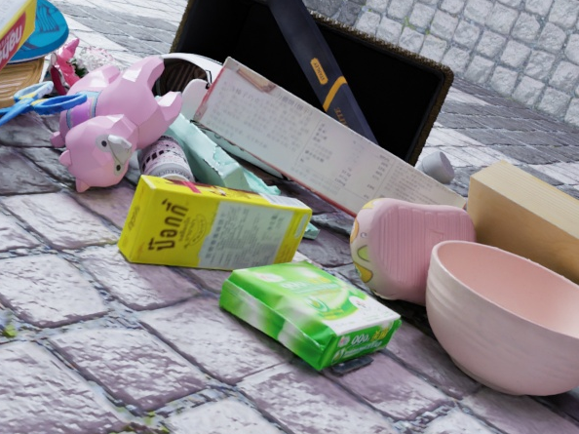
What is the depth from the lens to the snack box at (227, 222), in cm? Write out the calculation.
Opposite edges: (126, 217), (299, 244)
True size across the view ≈ 13.4 cm
Apparent size = √((299 − 126)² + (244 − 217)²) = 175 px
Focal length ≈ 890 px
Depth = focal length × true size ÷ apparent size = 890 × 13.4 ÷ 175 = 68.1 cm
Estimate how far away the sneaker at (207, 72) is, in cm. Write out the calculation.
Opposite edges: (160, 74), (283, 177)
True size across the view ≈ 17.5 cm
Apparent size = √((283 − 160)² + (177 − 74)²) = 160 px
Depth = focal length × true size ÷ apparent size = 890 × 17.5 ÷ 160 = 97.3 cm
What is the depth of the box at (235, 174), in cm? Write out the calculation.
Opposite edges: (169, 126), (308, 239)
True size across the view ≈ 17.5 cm
Apparent size = √((308 − 169)² + (239 − 126)²) = 179 px
Depth = focal length × true size ÷ apparent size = 890 × 17.5 ÷ 179 = 87.0 cm
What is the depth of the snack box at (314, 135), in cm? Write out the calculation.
Opposite edges: (222, 65), (462, 208)
True size across the view ≈ 27.7 cm
Apparent size = √((462 − 222)² + (208 − 65)²) = 279 px
Depth = focal length × true size ÷ apparent size = 890 × 27.7 ÷ 279 = 88.4 cm
